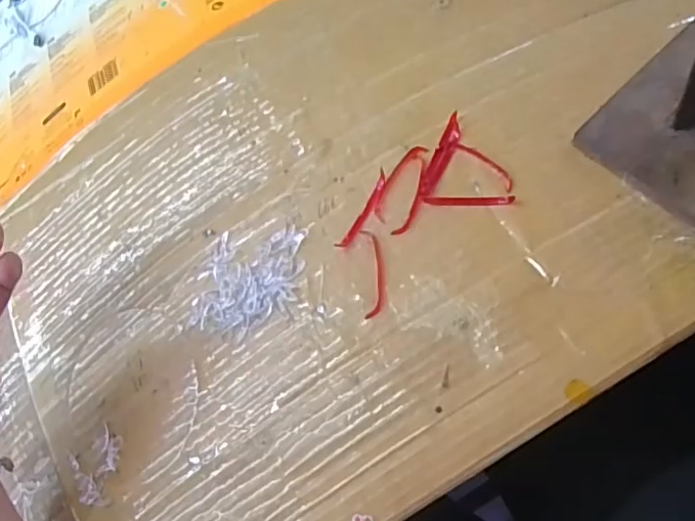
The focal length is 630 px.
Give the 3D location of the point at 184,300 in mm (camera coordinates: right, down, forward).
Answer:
(-89, 17, 333)

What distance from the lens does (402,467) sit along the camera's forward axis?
0.273 m

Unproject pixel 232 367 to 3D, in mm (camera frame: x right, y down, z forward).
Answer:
(-59, 49, 311)

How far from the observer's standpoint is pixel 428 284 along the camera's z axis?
0.980ft

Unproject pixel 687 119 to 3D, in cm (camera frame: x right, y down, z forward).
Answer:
(16.2, -7.8, 28.0)

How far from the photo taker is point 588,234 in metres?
0.285

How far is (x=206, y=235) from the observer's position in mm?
343

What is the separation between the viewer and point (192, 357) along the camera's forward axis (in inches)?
12.63

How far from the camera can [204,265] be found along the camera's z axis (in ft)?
1.100

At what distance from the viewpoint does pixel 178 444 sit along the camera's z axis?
0.309 m

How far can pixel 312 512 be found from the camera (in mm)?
277

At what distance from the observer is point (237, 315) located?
319mm
